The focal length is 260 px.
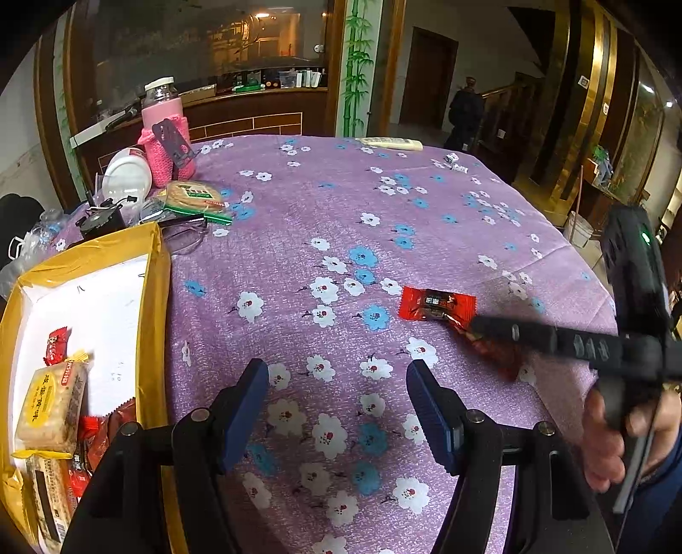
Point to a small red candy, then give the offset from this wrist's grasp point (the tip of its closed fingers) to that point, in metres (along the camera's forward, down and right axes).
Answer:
[437,303], offset (0.077, -0.027, 0.084)

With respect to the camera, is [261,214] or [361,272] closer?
[361,272]

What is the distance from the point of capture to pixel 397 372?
175 mm

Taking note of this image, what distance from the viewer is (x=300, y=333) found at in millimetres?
187

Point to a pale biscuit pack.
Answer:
(51, 405)

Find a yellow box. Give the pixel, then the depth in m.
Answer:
[158,307], 0.160 m

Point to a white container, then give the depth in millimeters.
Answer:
(126, 173), 251 millimeters

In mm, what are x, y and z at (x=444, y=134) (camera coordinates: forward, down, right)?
(3641, -2746, 1857)

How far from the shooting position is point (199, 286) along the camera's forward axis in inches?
8.12

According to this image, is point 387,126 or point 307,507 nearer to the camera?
point 307,507

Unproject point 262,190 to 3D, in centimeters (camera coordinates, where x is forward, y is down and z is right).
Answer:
(32.1, -13.8, -10.0)

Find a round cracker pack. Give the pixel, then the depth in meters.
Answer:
[194,198], 0.253 meters

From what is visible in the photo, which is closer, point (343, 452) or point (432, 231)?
point (343, 452)

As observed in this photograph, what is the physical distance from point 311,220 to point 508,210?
13.63 inches

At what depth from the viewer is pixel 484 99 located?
1996 mm

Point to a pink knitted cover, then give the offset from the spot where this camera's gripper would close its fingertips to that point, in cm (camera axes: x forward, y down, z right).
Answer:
(161,168), offset (17.4, -23.0, -27.2)

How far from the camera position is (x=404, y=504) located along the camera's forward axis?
0.113 m

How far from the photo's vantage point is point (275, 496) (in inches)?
4.39

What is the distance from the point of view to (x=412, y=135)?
335.3cm

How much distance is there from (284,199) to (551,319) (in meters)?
0.351

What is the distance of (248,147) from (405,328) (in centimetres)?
44.1

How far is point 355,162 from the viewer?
1.337 feet

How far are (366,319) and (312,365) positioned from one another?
5.7 cm
